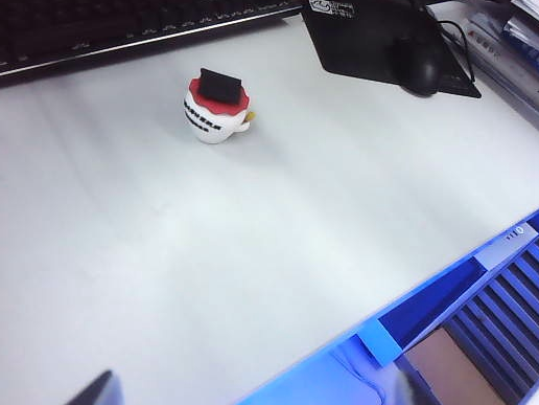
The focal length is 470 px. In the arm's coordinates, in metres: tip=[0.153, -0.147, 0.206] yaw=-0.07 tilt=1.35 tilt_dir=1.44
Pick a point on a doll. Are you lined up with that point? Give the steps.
Doll: pixel (216, 110)
Spot straight below the gripper: below the image
Error right in the image ≈ -0.027 m
Error up in the image ≈ 0.284 m
Image right, in the arm's axes = (cos(yaw), sin(yaw)) = (cos(-0.07), sin(-0.07)) = (0.998, -0.070)
Image up, in the arm's axes = (-sin(yaw), cos(yaw)) = (0.070, 0.998)
Move = error right * image right + error up * image up = -0.027 * (0.998, -0.070) + 0.284 * (0.070, 0.998) = (-0.007, 0.285) m
Target = tip + move = (0.153, -0.147) + (-0.007, 0.285) = (0.146, 0.138) m
Distance to move = sqrt((-0.007)^2 + 0.285^2) = 0.285 m
Lined up (within 0.02 m)? 0.285 >= 0.02, so no
